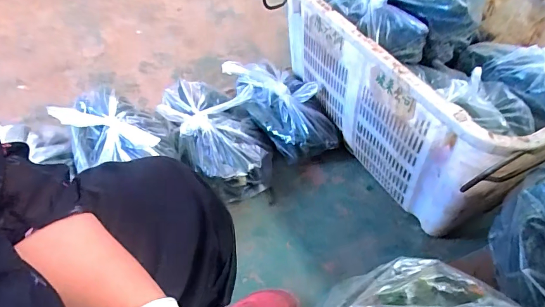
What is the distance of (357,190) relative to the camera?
0.916m

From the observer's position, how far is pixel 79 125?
823mm

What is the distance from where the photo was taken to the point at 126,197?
0.364 m

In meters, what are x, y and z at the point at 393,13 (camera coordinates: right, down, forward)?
(0.251, -0.290, 0.797)

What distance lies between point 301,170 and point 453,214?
354 mm

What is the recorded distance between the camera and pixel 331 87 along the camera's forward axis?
0.911 m

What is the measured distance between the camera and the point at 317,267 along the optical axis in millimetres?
826

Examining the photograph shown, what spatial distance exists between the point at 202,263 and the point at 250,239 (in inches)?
18.98

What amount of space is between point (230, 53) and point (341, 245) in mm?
714

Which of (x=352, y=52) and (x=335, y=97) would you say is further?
(x=335, y=97)

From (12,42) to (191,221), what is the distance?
4.026 ft

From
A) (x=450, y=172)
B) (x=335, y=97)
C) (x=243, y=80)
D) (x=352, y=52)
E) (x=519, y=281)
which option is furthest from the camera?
(x=243, y=80)

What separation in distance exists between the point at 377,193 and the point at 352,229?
4.39 inches

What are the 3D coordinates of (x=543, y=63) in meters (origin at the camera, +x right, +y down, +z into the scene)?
(0.532, -0.176, 0.754)

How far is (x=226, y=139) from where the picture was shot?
2.939ft

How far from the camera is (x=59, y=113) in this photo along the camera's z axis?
32.47 inches

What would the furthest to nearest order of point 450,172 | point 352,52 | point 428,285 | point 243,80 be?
point 243,80 → point 352,52 → point 450,172 → point 428,285

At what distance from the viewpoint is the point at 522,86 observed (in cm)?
77.7

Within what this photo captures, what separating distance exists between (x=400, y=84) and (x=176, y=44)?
33.61 inches

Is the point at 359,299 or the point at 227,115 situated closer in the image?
the point at 359,299

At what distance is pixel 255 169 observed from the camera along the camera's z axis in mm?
862

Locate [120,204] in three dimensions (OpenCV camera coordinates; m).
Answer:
(-0.143, 0.048, 0.361)

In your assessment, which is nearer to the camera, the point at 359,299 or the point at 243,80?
the point at 359,299
